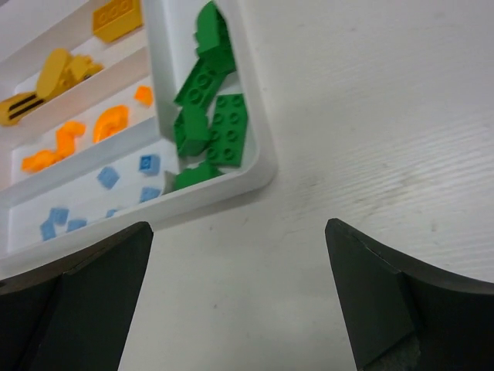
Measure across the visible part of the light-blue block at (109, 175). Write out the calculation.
Actual size ≈ 2.0 cm
Opposite edges: (101, 184), (115, 170)
Size in the image = √((115 − 101)² + (184 − 170)²) = 20 px
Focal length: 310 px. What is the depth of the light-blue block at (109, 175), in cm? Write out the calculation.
Depth = focal length × actual size / size in the image = 310 × 2.0 / 20 = 31.0 cm
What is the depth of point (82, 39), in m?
0.383
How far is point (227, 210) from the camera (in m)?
0.258
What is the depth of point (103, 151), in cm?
30.1
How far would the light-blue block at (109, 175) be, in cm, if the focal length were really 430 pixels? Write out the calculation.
Depth = focal length × actual size / size in the image = 430 × 2.0 / 20 = 43.0 cm
